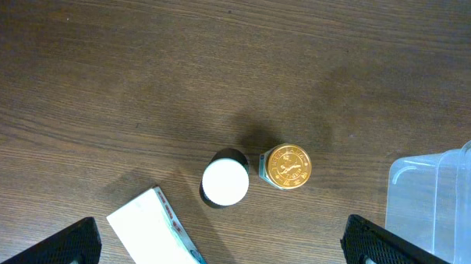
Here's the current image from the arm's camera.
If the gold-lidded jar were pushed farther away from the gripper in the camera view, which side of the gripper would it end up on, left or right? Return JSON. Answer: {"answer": "right"}
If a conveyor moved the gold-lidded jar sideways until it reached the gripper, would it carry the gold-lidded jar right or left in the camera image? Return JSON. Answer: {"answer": "left"}
